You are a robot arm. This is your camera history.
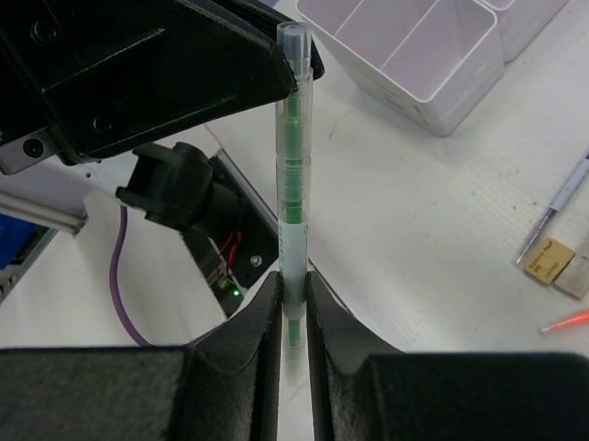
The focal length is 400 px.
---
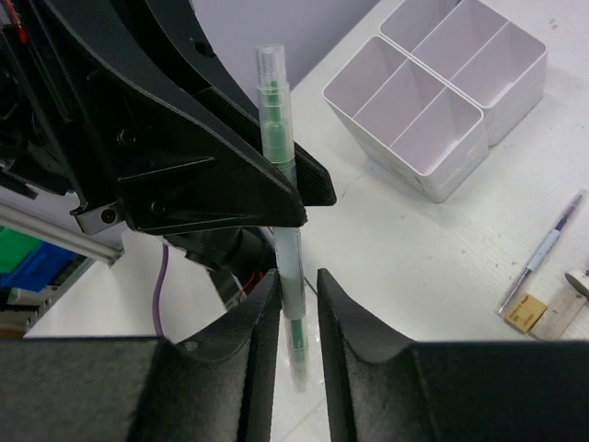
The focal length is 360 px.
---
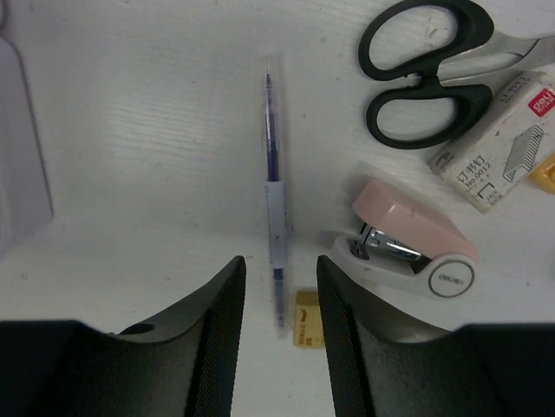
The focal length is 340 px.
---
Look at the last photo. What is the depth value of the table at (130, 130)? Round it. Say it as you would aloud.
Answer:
Sixteen centimetres
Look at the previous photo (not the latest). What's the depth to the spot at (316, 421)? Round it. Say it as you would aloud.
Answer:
Forty centimetres
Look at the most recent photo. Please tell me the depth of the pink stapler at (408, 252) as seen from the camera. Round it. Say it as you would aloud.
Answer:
Sixteen centimetres
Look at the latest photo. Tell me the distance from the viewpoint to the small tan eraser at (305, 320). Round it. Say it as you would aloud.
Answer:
Nineteen centimetres
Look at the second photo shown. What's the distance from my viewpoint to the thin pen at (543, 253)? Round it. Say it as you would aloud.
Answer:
Thirty-six centimetres
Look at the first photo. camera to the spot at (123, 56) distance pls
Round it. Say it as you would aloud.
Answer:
Eleven centimetres
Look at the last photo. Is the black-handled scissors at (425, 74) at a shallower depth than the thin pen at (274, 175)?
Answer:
Yes
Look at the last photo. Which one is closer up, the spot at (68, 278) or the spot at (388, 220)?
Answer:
The spot at (388, 220)
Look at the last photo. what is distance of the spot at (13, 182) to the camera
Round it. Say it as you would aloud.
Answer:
Fifteen centimetres
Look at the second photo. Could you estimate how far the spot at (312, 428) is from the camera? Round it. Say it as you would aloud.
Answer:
Forty centimetres
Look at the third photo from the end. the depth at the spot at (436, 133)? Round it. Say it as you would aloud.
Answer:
Forty centimetres
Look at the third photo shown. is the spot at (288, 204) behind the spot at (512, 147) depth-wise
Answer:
Yes
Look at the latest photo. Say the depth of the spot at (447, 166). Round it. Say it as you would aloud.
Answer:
Fifteen centimetres
